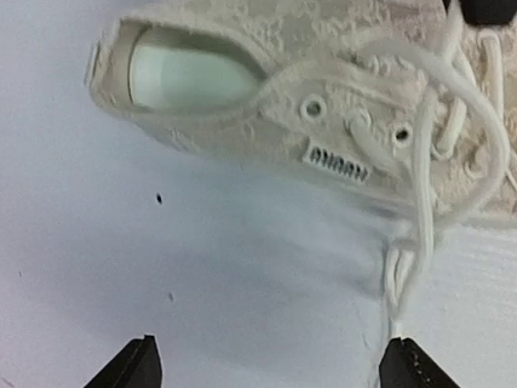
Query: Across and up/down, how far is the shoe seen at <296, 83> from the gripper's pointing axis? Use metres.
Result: It's 0.006 metres to the right and 0.050 metres up.
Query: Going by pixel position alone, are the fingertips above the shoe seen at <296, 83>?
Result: No.
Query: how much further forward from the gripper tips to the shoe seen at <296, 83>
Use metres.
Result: The shoe seen at <296, 83>: 0.066 metres.
